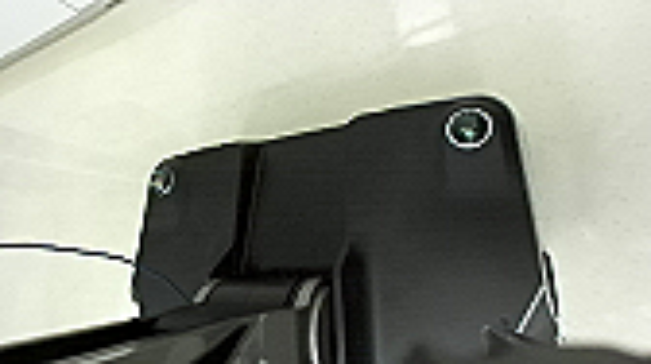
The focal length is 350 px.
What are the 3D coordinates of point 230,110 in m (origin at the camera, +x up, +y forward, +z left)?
(0.203, 0.990, 0.266)

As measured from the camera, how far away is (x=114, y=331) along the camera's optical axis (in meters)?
0.286

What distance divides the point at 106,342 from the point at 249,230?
322 mm

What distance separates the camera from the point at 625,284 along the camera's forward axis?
0.570m

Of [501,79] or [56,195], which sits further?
[56,195]

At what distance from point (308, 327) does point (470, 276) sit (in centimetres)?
19.7

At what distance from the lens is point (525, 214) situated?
405 millimetres

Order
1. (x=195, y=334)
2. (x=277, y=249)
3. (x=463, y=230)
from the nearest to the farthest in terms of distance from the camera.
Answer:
(x=195, y=334), (x=463, y=230), (x=277, y=249)

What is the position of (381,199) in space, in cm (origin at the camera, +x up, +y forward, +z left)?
(-2.3, 46.7, -7.6)

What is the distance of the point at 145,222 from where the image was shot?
2.165 feet

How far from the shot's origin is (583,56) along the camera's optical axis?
2.159 ft

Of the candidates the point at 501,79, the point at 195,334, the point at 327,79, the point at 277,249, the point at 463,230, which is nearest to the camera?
the point at 195,334

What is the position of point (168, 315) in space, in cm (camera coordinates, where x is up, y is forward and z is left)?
(-14.2, 37.0, 16.5)

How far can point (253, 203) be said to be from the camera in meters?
0.600

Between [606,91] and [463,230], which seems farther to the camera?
[606,91]

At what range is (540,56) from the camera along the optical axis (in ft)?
2.259

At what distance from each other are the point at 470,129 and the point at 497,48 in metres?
0.399

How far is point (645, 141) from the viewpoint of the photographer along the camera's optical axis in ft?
1.953

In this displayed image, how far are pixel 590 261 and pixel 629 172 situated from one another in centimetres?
16.6

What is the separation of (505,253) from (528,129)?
369mm

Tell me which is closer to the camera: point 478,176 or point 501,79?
point 478,176

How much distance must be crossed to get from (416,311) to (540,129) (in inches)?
18.16

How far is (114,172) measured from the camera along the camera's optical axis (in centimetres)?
116.4
